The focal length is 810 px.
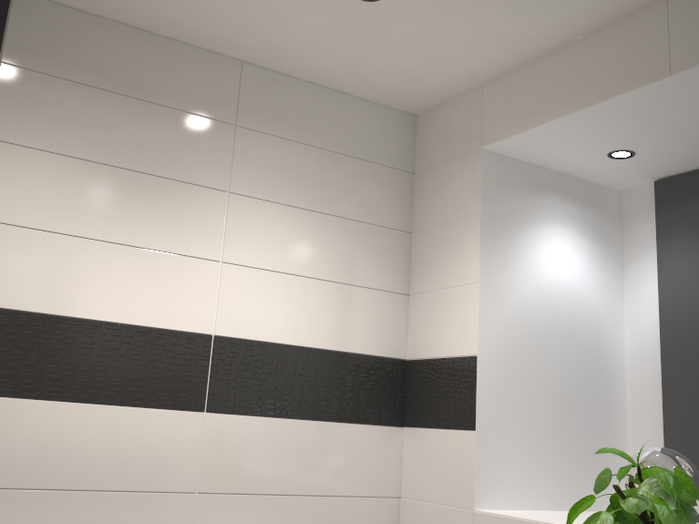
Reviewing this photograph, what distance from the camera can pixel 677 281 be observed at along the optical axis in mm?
3376

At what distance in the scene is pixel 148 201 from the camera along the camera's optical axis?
2961 millimetres

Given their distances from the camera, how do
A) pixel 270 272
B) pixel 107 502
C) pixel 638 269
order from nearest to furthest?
1. pixel 107 502
2. pixel 270 272
3. pixel 638 269

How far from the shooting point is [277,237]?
10.6ft

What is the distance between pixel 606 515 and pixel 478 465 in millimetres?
969

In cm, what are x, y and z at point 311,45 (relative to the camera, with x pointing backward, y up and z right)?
(-309, 84, -15)

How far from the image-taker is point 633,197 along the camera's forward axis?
3.66 metres

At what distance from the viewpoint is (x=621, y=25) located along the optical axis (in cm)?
275

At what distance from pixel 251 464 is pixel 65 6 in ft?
5.97

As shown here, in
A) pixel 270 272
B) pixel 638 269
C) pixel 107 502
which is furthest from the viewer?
pixel 638 269

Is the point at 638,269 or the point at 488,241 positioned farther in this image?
the point at 638,269

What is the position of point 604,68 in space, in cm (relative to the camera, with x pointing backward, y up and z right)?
(-279, 67, 89)

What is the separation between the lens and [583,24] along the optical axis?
2.81 meters

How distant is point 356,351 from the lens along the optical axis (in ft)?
11.0

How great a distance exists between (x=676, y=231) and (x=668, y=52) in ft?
3.49

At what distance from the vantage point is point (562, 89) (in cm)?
294

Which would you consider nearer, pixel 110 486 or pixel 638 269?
pixel 110 486

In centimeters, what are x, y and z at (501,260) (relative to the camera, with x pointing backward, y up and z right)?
(-326, 1, 61)

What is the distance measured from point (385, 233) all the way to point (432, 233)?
20cm

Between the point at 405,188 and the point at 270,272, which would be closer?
the point at 270,272

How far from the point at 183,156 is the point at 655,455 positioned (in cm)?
197

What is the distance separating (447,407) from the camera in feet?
10.6

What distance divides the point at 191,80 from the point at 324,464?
1.59 meters
